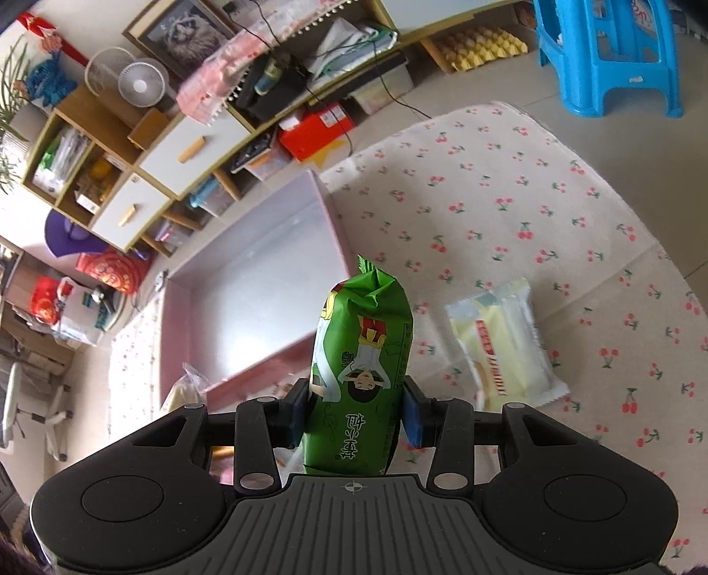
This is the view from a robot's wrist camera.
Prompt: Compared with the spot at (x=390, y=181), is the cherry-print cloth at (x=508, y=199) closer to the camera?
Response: yes

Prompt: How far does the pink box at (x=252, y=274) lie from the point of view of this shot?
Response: It's 37.8 cm away.

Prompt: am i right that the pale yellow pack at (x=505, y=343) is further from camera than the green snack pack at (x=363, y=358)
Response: yes

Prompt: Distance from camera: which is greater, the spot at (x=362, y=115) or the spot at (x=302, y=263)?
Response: The more distant is the spot at (x=362, y=115).

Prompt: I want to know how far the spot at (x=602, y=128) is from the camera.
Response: 54.3 cm, roughly.

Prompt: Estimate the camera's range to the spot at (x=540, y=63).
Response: Looks like 68.9 cm.

